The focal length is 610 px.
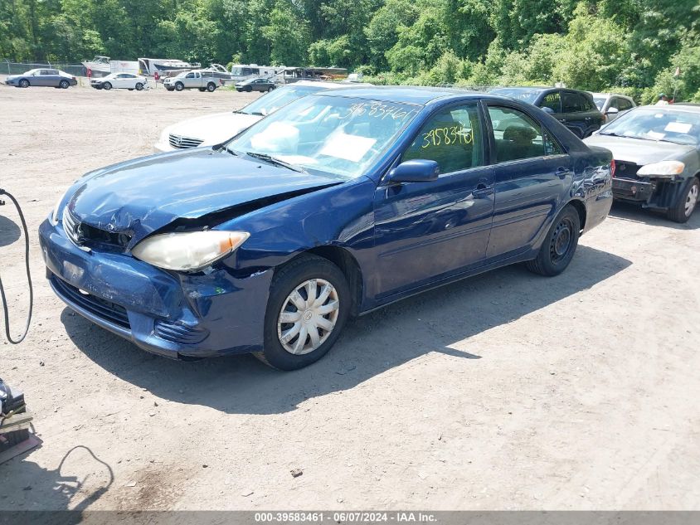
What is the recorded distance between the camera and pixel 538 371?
14.3 ft

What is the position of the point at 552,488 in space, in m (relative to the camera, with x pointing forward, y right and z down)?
(3.16, 1.04, 1.16)

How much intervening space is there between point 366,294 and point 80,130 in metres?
14.3

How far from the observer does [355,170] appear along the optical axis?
441 centimetres

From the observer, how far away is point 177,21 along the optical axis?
3102 inches

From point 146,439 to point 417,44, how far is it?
181ft

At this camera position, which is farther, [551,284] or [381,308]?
[551,284]

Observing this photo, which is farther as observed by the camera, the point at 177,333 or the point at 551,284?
the point at 551,284

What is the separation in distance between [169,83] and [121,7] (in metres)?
38.4

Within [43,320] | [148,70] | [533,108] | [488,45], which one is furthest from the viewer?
[148,70]

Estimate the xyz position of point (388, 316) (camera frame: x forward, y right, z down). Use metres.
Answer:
(5.10, 0.32, 0.45)

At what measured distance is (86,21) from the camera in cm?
7660

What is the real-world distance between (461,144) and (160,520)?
357 centimetres

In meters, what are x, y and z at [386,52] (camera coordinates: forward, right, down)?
(61.00, 3.66, -20.82)

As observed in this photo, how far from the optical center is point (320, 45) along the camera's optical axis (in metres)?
74.5

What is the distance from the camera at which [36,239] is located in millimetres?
6498

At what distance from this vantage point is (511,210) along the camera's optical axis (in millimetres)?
5392

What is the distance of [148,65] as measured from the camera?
218 ft

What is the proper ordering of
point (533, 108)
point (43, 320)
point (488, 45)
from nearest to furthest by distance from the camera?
point (43, 320)
point (533, 108)
point (488, 45)

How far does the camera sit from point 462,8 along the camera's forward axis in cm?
4566

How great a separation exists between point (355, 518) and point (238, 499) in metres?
0.56

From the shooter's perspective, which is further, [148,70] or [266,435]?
[148,70]

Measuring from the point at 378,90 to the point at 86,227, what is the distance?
108 inches
